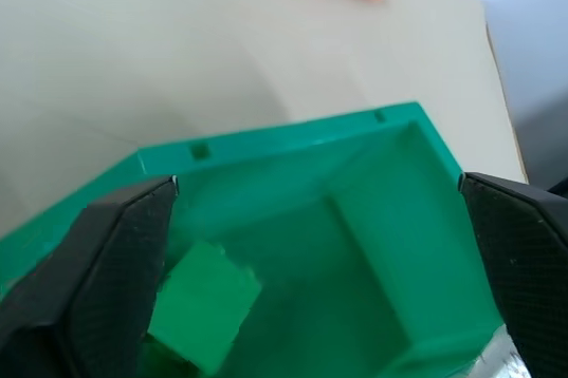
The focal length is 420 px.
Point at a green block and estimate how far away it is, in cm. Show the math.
Pixel: (206, 297)
Endpoints: (177, 353), (229, 259)
Size in pixels = √((229 - 177)² + (353 - 259)²) = 107 px
Real size ≈ 4.0 cm
Depth = focal length · real size / size in pixels = 420 · 4.0 / 107 = 15.7 cm
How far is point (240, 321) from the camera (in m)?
0.165
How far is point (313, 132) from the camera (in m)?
0.179
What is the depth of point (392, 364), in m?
0.230
